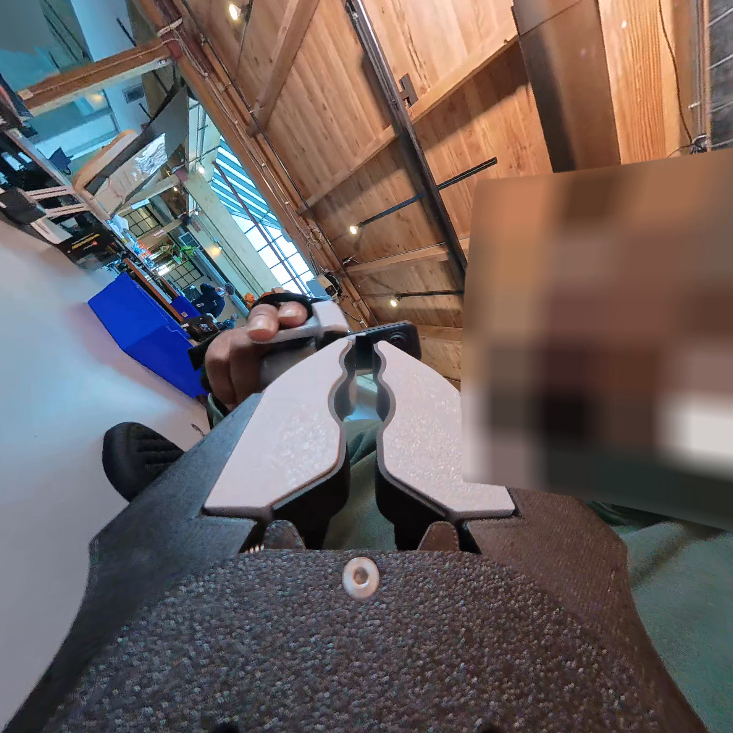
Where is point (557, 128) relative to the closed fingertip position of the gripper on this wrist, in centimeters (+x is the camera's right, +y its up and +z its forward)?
(92.8, 114.9, 135.1)

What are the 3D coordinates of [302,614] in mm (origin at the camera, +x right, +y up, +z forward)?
(-9, -36, 45)

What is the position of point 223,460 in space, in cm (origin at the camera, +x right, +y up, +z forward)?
(-3.4, -2.2, 7.3)

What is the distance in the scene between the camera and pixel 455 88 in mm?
2213

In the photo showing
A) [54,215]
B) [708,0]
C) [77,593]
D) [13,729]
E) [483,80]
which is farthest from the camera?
[483,80]

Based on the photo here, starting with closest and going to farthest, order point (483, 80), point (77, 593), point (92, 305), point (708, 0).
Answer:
point (77, 593), point (92, 305), point (708, 0), point (483, 80)

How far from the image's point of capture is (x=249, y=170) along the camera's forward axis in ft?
15.385

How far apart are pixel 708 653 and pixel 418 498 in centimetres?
25.0

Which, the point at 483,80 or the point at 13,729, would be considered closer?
the point at 13,729

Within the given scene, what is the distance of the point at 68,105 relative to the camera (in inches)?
171.02

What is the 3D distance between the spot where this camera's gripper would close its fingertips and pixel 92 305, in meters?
0.807

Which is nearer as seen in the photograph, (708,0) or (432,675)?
(432,675)

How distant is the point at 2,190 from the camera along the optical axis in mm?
666

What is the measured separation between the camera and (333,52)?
2993mm

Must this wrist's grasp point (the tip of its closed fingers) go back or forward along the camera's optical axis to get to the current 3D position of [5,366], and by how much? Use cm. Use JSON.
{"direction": "forward", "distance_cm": 10.9}

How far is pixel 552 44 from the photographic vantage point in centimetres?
126.3

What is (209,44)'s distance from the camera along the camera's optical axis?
3.861 metres

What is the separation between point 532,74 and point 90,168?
167.6 centimetres

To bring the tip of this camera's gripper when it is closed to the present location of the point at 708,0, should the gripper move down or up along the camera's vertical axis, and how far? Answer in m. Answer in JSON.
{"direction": "up", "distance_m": 1.232}

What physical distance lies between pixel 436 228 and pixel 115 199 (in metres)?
3.149

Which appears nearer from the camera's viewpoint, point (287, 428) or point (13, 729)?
point (13, 729)

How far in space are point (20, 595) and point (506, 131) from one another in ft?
10.367

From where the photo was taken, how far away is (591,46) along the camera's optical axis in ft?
4.265

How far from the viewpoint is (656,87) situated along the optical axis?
1.328 meters

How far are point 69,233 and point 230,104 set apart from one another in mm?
4521

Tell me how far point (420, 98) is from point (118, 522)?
3195 mm

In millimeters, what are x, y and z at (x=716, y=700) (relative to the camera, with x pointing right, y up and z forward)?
(179, -172, 158)
